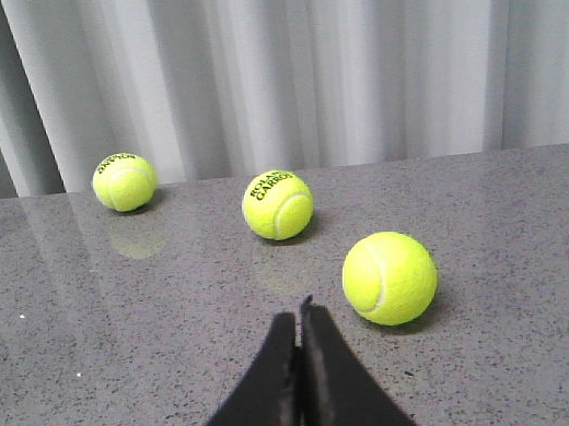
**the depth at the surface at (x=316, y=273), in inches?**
18.4 inches

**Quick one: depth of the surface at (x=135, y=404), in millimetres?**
359 millimetres

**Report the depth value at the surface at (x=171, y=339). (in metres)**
0.413 metres

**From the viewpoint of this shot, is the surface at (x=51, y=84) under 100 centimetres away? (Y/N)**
Y

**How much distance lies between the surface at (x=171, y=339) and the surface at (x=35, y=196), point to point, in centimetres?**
42.1 centimetres

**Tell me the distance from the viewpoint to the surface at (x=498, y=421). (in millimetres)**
310 millimetres

